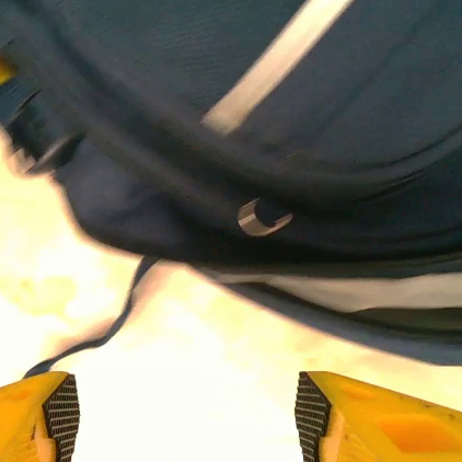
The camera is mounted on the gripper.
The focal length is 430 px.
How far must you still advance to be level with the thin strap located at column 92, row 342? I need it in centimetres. Roughly 12.4 cm.
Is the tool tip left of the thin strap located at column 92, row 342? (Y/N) N.
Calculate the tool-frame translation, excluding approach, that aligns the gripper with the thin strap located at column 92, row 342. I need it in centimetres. Left 5.3 cm; down 9.0 cm.
